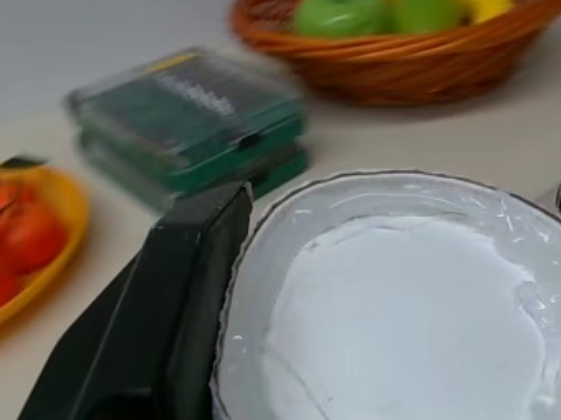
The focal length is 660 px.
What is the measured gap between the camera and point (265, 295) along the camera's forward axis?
0.080 m

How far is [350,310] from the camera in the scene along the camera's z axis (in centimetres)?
7.8

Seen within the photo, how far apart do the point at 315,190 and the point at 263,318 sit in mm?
21

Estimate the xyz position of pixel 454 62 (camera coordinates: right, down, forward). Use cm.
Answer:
(11.7, -10.0, 42.6)

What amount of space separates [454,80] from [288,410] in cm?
40.9

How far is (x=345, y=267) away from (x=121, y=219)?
373mm

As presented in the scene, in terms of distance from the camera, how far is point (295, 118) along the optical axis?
42.0 centimetres

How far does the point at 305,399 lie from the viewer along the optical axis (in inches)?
2.75

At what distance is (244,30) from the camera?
49.3cm

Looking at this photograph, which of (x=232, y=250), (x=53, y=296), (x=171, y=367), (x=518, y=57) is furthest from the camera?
(x=518, y=57)

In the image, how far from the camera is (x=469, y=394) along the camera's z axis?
6.9 cm

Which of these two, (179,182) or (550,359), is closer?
(550,359)

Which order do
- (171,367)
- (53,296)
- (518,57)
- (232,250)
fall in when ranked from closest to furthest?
(171,367) → (232,250) → (53,296) → (518,57)

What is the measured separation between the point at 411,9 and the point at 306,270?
1.482ft

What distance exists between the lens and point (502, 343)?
0.072m

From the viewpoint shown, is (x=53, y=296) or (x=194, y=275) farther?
(x=53, y=296)

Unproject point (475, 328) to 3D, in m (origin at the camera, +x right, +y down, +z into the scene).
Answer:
(0.022, 0.014, 0.074)

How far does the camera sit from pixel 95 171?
0.502 metres

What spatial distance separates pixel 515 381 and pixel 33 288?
1.071 feet

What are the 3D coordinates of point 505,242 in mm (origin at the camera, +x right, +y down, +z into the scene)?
(29, 4, 82)

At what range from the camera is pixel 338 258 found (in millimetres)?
84
